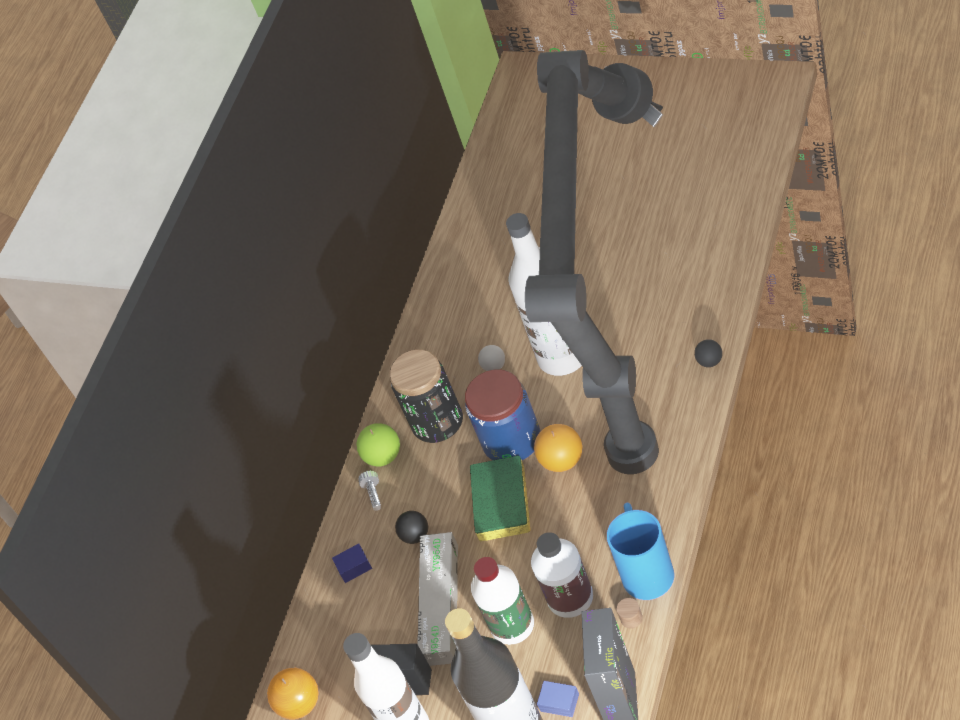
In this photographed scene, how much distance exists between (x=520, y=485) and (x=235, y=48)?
125.4 cm

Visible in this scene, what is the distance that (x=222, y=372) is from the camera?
8.240 ft

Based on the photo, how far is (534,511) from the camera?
2.44 metres

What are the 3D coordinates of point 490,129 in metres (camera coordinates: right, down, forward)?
(0.017, -0.379, 2.903)

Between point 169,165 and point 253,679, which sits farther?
point 169,165

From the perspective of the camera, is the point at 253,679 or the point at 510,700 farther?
the point at 253,679

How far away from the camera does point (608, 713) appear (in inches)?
85.03

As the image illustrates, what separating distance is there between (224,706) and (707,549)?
98.7 cm

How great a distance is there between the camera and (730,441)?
3307 mm

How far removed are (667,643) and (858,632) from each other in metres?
0.85

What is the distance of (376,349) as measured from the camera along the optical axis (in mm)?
3001

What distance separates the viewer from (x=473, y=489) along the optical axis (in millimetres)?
2452

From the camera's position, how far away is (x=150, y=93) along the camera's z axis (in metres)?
3.28

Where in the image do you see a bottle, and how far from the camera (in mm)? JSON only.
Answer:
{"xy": [561, 576], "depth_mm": 2250}

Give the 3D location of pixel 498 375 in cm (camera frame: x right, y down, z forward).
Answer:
(2.6, 2.1, 244.2)

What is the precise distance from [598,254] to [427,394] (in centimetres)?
40.0

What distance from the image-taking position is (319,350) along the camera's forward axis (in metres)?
2.80

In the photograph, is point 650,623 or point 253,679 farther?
point 253,679
